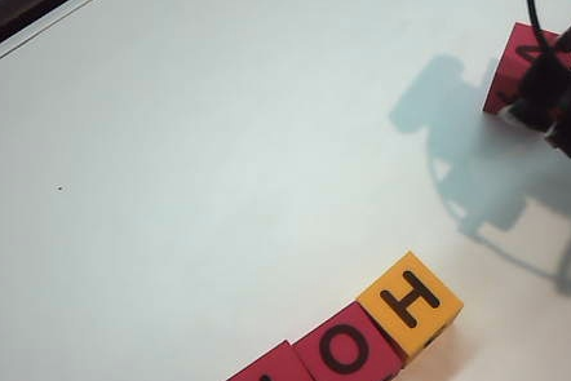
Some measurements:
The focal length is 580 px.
is the H-topped yellow block at (406, 300) too wide for a gripper opening of 3 inches? Return JSON.
=> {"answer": false}
Which lateral direction should the H-topped yellow block at (406, 300) be displaced in so that it is horizontally centred in the frame, the camera remaining stationary? Return JSON.
=> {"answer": "left"}
As the camera sees it, how much left or right, up or down, and forward or back does the H-topped yellow block at (406, 300) need to travel to get to the red block at (346, 354)? Give it in inches. Positive means right and down and forward. Return JSON.
=> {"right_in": -1.6, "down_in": 1.3, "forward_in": -0.5}
